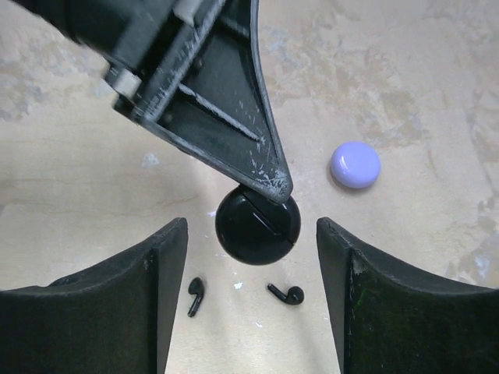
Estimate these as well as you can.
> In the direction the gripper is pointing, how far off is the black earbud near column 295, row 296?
13 millimetres from the fingertips.
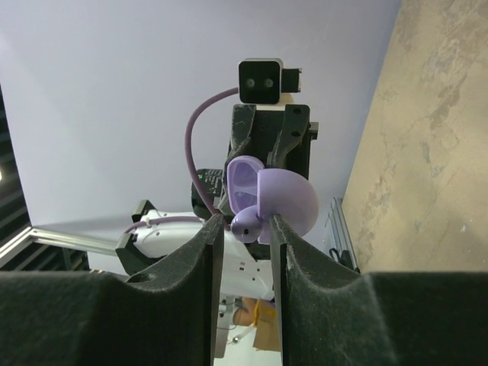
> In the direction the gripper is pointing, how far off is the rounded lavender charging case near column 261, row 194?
6 millimetres from the fingertips.
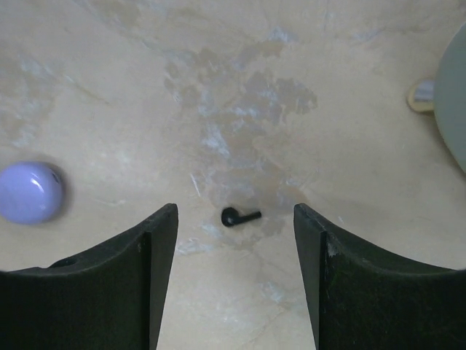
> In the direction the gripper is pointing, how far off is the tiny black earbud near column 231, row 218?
39 millimetres from the fingertips.
